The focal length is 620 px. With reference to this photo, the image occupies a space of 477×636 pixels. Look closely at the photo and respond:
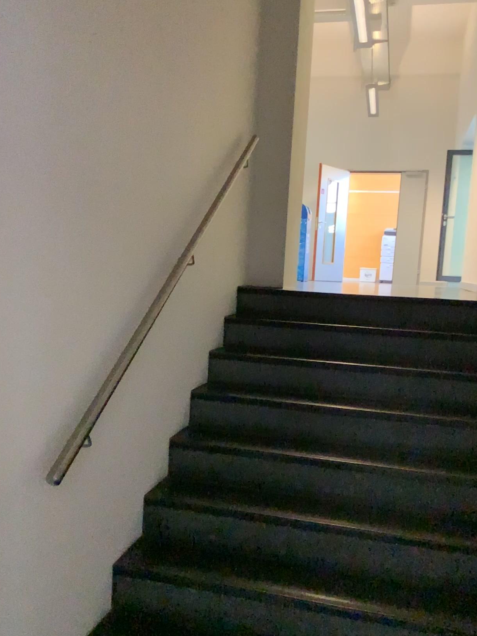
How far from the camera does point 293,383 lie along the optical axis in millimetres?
3112

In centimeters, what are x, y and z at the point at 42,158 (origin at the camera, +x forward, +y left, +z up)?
(162, 51, 41)

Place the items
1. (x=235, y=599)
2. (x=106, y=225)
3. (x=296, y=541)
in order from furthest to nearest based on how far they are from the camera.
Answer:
(x=296, y=541) > (x=235, y=599) > (x=106, y=225)

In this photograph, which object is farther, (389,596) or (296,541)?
(296,541)

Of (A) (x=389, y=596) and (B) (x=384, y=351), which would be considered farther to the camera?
(B) (x=384, y=351)

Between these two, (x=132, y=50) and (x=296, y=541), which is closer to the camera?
(x=132, y=50)

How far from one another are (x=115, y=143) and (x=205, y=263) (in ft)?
3.79

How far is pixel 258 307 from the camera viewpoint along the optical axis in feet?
11.9

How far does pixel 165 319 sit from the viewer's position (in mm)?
2576

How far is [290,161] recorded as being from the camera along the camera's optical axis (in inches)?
161

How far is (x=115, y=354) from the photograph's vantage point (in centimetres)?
214

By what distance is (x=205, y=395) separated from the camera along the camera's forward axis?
123 inches

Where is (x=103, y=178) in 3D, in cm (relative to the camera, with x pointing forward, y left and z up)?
(197, 42, 44)

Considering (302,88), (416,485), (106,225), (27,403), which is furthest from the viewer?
(302,88)

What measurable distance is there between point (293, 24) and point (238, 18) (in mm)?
619

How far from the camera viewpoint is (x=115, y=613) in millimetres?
2227

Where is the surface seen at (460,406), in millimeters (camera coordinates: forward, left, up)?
(2881, -1034, -414)

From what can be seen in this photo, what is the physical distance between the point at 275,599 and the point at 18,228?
1.50 metres

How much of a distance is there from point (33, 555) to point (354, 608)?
1.07 metres

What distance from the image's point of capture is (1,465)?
1.54 m

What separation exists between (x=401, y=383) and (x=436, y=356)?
297 mm

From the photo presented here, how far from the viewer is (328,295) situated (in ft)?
12.4

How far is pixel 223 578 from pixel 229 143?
7.35 ft
